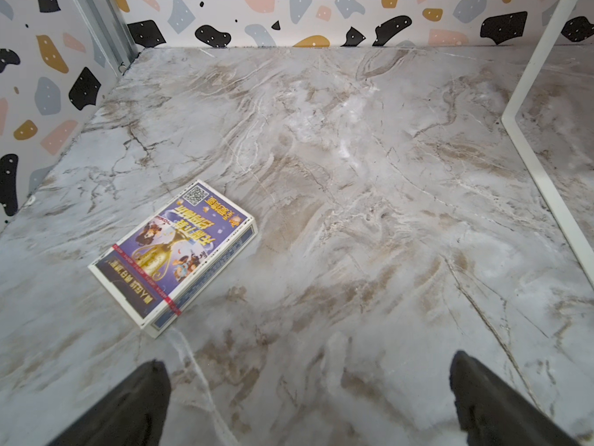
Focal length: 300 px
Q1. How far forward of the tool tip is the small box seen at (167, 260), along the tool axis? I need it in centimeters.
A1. 8.6 cm

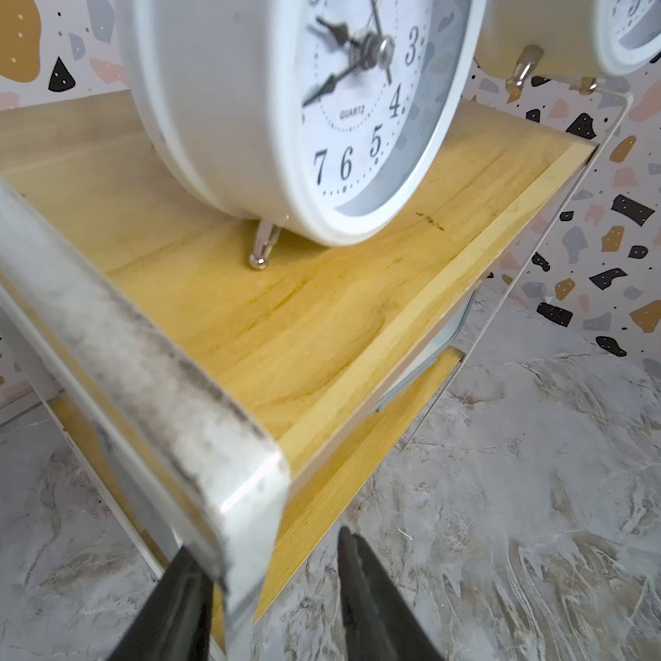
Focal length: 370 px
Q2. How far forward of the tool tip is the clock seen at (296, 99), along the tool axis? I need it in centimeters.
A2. 1.6 cm

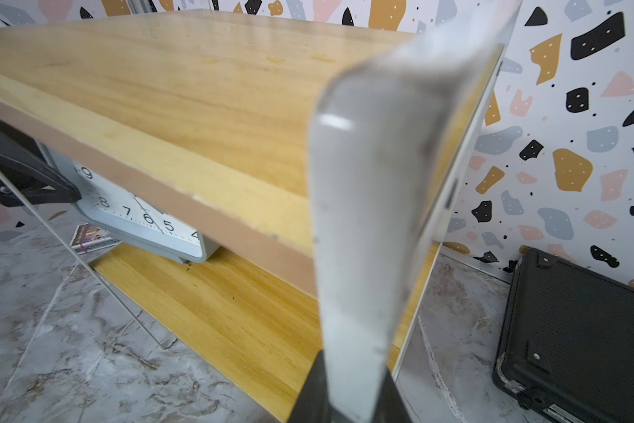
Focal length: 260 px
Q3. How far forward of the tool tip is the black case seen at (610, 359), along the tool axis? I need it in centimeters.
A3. 13.4 cm

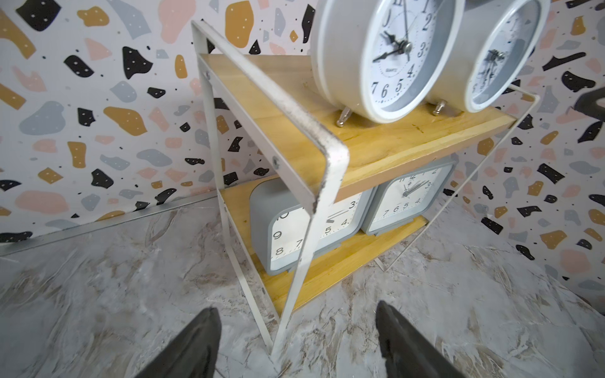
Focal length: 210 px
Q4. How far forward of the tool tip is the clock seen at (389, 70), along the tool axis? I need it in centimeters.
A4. 9.2 cm

